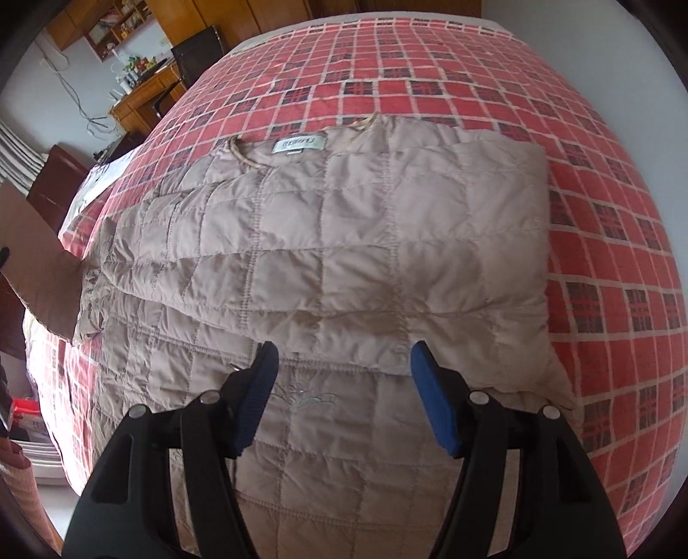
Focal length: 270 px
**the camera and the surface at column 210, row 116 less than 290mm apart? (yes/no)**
no

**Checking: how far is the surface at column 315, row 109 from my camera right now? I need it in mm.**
298mm

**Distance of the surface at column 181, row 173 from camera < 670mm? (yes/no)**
yes

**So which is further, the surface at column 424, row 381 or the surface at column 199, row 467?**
the surface at column 424, row 381

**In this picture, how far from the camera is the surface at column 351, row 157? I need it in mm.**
201mm

